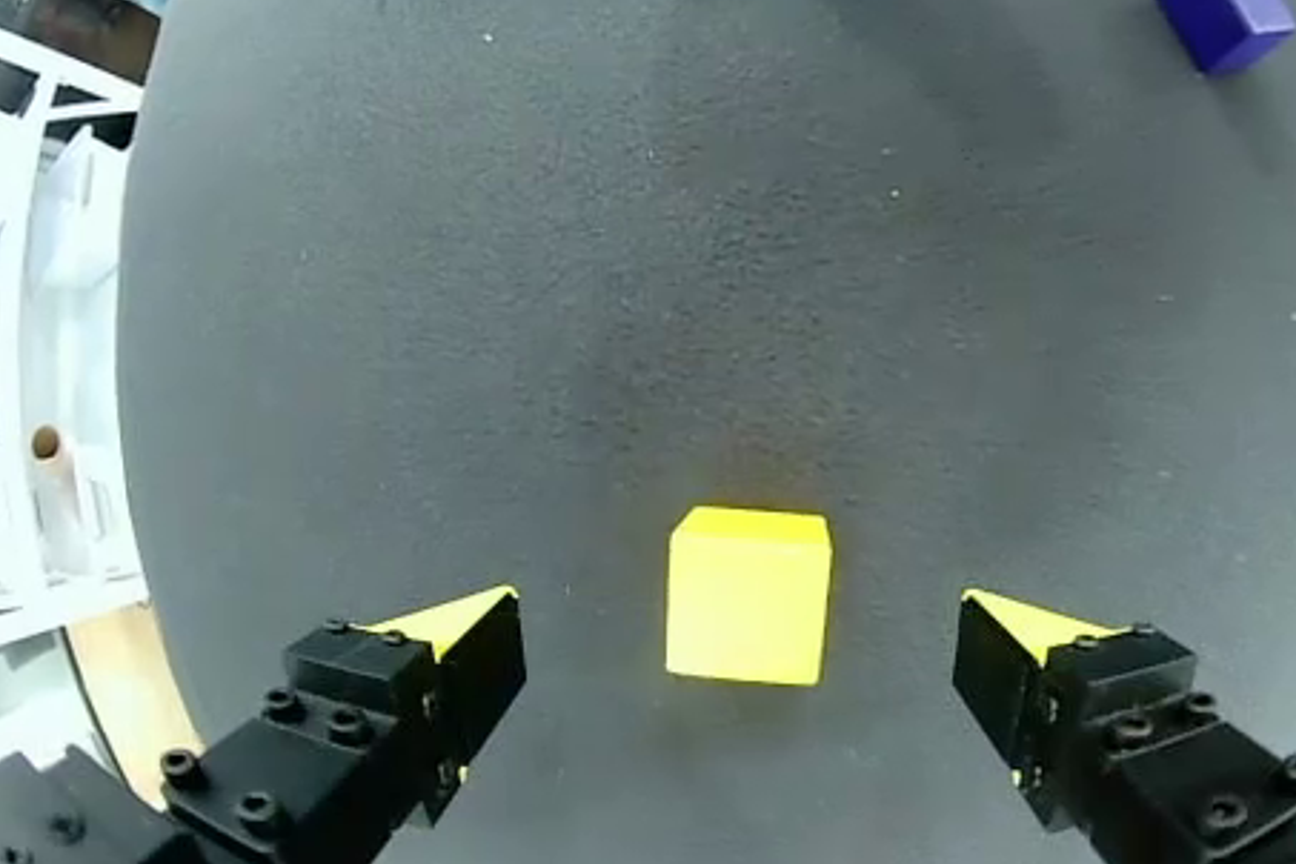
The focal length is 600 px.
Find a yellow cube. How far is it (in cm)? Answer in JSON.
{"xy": [750, 567], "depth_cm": 10.8}
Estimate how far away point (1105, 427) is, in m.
0.13
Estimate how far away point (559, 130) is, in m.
0.14
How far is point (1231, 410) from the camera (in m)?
0.13
